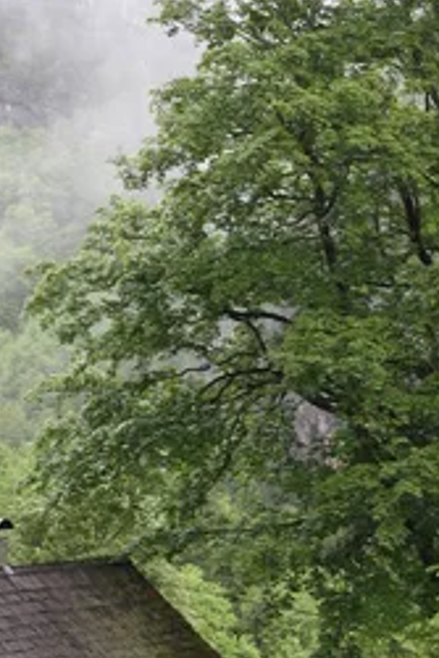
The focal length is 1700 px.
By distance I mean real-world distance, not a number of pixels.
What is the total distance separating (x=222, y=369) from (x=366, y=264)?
3478mm

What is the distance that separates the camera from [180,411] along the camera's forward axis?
1116 inches

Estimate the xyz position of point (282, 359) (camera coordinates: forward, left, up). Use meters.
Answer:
(25.48, -0.94, -0.45)

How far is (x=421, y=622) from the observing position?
2431 centimetres

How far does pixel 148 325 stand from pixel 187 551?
4.32m

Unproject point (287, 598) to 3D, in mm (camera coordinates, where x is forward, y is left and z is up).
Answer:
(27131, -1086, -4291)

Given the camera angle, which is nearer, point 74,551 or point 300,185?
point 300,185

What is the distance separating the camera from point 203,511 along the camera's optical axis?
31.5 meters

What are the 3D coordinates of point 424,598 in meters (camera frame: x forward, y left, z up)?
(25.57, -3.06, -4.03)

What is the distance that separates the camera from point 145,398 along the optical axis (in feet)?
94.2

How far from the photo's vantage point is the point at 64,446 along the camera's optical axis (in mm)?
28738

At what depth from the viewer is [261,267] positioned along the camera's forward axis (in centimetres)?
2674

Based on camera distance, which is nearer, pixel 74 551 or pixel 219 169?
pixel 219 169

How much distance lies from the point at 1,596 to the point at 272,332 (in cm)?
695

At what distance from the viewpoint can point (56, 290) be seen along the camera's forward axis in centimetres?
2885

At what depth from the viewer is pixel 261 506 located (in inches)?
1134

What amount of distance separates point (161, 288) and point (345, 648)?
646 cm

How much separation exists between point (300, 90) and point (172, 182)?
14.6 ft

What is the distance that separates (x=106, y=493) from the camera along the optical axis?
2875 centimetres

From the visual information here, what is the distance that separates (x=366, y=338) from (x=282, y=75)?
14.2 feet
